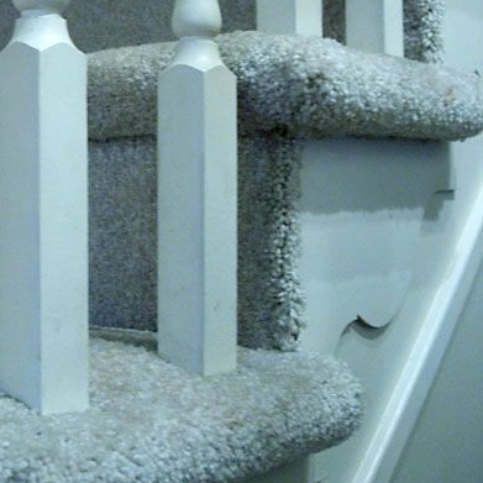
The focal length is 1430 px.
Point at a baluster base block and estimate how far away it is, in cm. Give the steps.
Position in the image: (40, 219)
Edges: (40, 19), (43, 411)
Span in the image = √((43 − 40)² + (411 − 19)²) = 392 px
Physical span ≈ 17.5 cm
Distance = focal length × physical span / span in the image = 1430 × 17.5 / 392 = 63.8 cm
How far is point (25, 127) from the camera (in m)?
0.636
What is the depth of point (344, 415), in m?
0.692
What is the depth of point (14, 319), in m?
0.639
